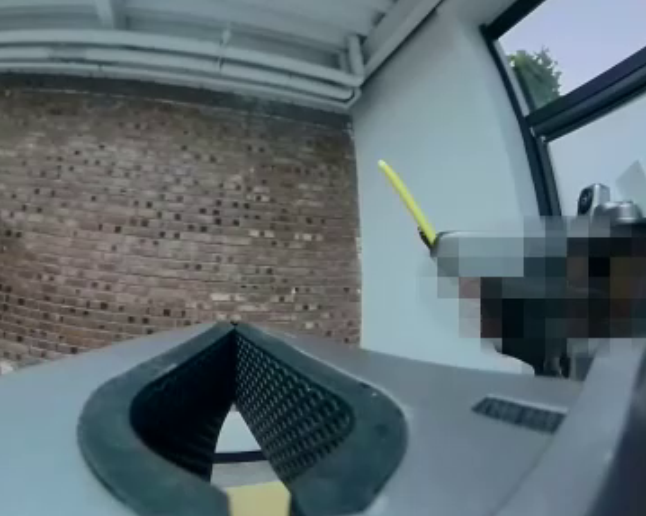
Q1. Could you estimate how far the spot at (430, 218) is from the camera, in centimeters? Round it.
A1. approx. 151 cm

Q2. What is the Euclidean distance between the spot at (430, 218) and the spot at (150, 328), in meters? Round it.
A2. approx. 1.66 m

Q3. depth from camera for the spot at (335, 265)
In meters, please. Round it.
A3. approx. 1.94 m

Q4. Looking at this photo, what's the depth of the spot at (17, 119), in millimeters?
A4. approx. 830 mm

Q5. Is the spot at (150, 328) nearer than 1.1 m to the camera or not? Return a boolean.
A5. false

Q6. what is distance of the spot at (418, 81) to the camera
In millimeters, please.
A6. approx. 1457 mm

